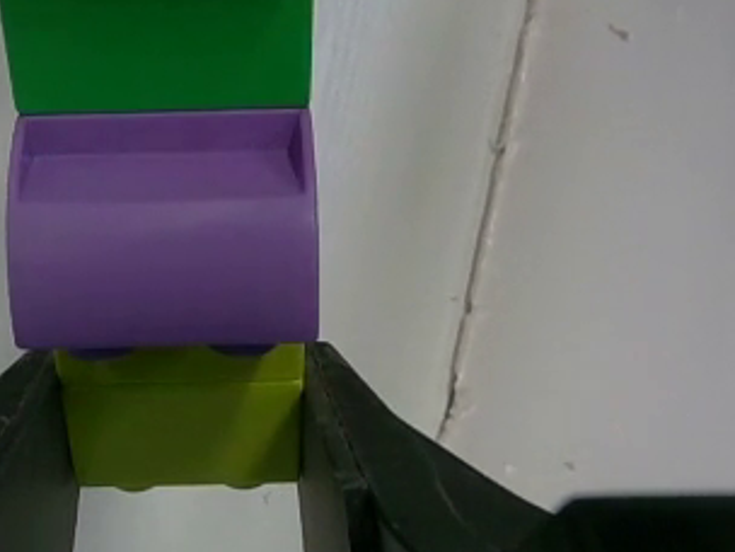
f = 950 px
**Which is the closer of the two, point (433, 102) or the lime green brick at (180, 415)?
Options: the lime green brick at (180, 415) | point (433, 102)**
the lime green brick at (180, 415)

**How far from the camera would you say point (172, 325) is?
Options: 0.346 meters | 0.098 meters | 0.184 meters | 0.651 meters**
0.098 meters

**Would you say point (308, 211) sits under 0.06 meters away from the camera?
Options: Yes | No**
No

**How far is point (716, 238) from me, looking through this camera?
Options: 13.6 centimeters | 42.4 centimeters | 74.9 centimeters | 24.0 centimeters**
42.4 centimeters

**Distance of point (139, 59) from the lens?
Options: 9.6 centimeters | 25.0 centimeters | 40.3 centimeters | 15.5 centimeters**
9.6 centimeters

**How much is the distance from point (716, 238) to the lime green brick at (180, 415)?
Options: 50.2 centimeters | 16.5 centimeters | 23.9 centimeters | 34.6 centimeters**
34.6 centimeters

